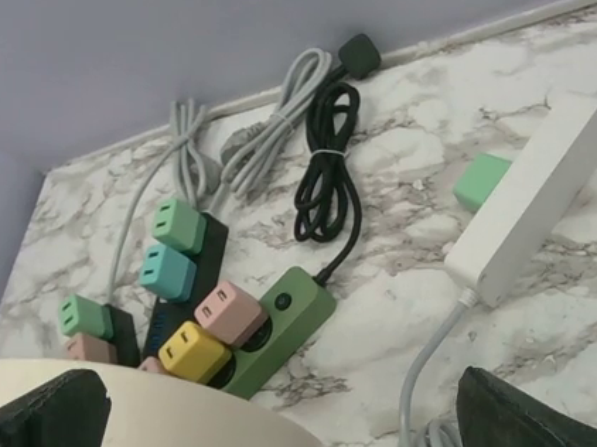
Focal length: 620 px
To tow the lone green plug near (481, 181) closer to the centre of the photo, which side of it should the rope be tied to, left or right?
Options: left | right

left

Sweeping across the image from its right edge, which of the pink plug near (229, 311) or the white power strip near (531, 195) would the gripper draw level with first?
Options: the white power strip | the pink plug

the white power strip

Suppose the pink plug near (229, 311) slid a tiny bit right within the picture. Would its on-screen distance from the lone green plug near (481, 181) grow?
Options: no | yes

no

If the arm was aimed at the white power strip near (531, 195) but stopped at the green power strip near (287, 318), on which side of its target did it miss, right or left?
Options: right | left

left

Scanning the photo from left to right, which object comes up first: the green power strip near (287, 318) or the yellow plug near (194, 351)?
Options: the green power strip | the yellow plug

the yellow plug

